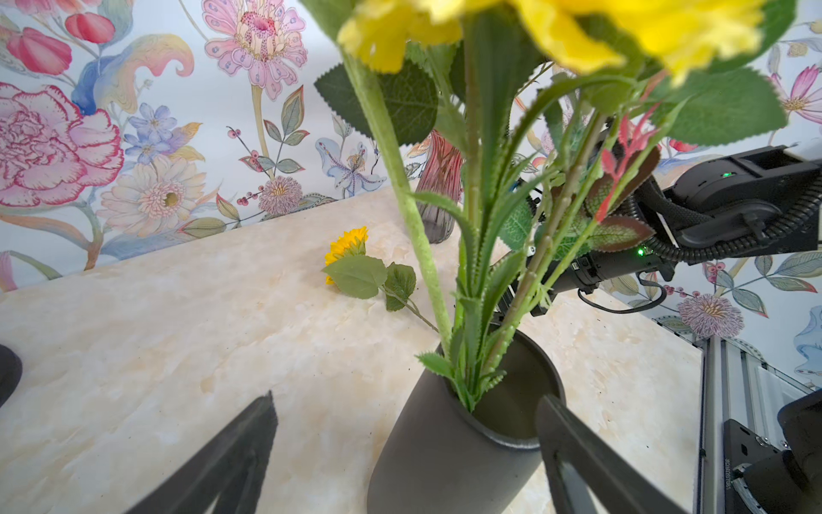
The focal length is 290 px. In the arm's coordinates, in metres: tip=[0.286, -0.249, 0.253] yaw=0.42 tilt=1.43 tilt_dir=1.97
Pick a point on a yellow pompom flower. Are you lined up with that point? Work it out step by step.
Yellow pompom flower: pixel (349, 245)
Going straight down, the gripper lands: below the image
Offset right in the image: about -0.061 m
Offset up in the image: about 0.326 m
Image right, in the arm's axes = (cos(yaw), sin(yaw)) = (cos(0.42), sin(0.42)) = (0.913, 0.408)
Image up, in the arm's axes = (-sin(yaw), cos(yaw)) = (-0.408, 0.913)
Move = offset right * image right + offset up * image up = -0.061 * (0.913, 0.408) + 0.326 * (-0.408, 0.913) = (-0.189, 0.273) m
Goal = tip + move = (0.286, -0.249) + (-0.189, 0.273) = (0.097, 0.024) m
Length of the move = sqrt((-0.189)^2 + 0.273^2) = 0.332 m
Lined up (within 0.02 m)? 0.332 >= 0.02, so no
